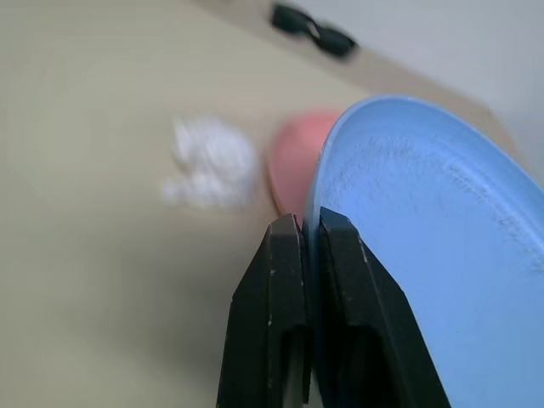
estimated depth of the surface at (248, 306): 6.3 cm
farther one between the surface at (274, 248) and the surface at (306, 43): The surface at (306, 43)
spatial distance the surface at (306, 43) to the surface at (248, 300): 51.3 cm
